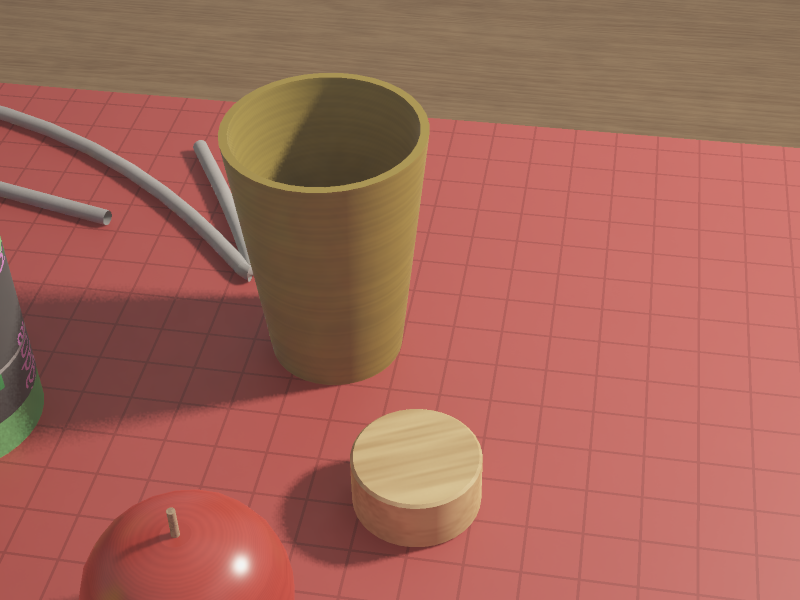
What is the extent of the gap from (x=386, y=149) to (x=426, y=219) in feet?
0.30

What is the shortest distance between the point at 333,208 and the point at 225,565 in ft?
0.40

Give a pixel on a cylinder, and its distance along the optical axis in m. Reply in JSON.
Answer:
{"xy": [416, 477], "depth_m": 0.429}

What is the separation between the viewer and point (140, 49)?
2.29 m

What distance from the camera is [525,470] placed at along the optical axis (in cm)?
45.8

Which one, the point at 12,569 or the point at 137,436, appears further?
the point at 137,436

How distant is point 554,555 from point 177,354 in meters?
0.17

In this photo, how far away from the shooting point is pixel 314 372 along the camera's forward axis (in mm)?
487

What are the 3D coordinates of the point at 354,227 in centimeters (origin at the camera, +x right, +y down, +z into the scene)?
(-1.5, -2.4, 43.3)

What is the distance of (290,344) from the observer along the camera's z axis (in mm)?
481

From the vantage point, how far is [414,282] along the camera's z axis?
0.53 m

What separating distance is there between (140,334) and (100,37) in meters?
1.91

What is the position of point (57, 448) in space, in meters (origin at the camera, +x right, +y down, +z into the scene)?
(-0.122, 0.053, 0.470)

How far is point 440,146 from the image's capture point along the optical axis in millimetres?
605

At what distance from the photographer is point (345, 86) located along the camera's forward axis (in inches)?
18.55

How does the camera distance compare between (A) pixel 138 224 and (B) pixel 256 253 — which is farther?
(A) pixel 138 224

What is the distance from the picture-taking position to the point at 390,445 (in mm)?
439

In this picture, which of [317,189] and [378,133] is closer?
[317,189]
